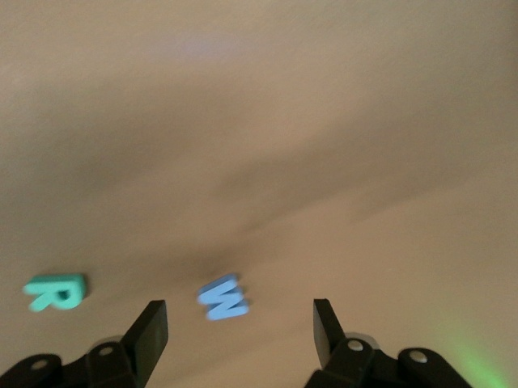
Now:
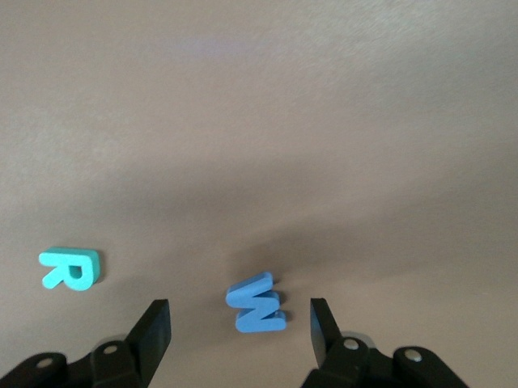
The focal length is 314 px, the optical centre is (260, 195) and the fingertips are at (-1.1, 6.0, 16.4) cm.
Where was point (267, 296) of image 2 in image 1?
[233, 292]
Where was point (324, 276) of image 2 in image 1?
[276, 270]
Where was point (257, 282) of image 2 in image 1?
[224, 283]
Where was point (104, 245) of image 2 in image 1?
[85, 269]
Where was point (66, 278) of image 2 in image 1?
[54, 301]
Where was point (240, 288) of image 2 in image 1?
[210, 289]
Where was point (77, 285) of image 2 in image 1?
[64, 305]
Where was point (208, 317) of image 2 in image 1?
[183, 312]
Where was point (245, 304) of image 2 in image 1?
[215, 300]
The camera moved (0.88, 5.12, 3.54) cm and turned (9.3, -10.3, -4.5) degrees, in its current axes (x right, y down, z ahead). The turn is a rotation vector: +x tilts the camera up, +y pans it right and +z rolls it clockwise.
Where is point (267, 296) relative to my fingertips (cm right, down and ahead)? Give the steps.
In image 1: (233, 292)
Lens distortion: small
Corrected for the turn = (233, 292) rotated by (-9.3, 10.3, 4.5) degrees = (280, 351)
Disparity in y = 351 - 296 = 55 px
Pixels from centre = 351 - 195 = 156 px
Depth = (focal length × move down - pixels from centre × move ahead) / disparity = (314 × 5.12 - 156 × 3.54) / 55 = (1607.68 - 552.24) / 55 = 1055.44 / 55 = 19.2 cm
Right of the camera = (x - centre x) × depth / focal length = (267 - 260) × 19.2 / 314 = 0.4 cm
Down from the camera = (y - centre y) × depth / focal length = (296 - 195) × 19.2 / 314 = 6.2 cm
Offset = (right, down, depth) - fingertips = (0.4, 6.2, 19.2) - (-1.1, 6.0, 16.4) = (1.5, 0.2, 2.8) cm
Between the fingers? no
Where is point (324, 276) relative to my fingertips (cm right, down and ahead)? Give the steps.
In image 1: (276, 270)
Lens distortion: small
Corrected for the turn = (276, 270) rotated by (-9.3, 10.3, 4.5) degrees = (328, 333)
Disparity in y = 333 - 276 = 57 px
Pixels from centre = 333 - 195 = 138 px
Depth = (focal length × move down - pixels from centre × move ahead) / disparity = (314 × 5.12 - 138 × 3.54) / 57 = (1607.68 - 488.52) / 57 = 1119.16 / 57 = 19.6 cm
Right of the camera = (x - centre x) × depth / focal length = (324 - 260) × 19.6 / 314 = 4.0 cm
Down from the camera = (y - centre y) × depth / focal length = (276 - 195) × 19.6 / 314 = 5.1 cm
Offset = (right, down, depth) - fingertips = (4.0, 5.1, 19.6) - (-1.1, 6.0, 16.4) = (5.1, -0.9, 3.2) cm
Between the fingers? no
